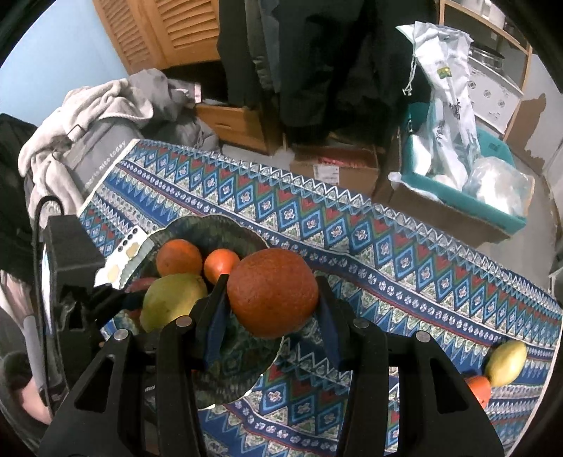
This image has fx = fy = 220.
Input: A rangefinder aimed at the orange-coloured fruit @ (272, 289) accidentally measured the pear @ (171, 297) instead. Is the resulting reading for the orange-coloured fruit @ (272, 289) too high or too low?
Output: Too high
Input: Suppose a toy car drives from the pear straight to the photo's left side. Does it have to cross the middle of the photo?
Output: No
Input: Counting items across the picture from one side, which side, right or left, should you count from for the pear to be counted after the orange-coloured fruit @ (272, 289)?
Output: Right
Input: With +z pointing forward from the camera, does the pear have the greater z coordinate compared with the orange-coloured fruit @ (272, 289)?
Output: Yes
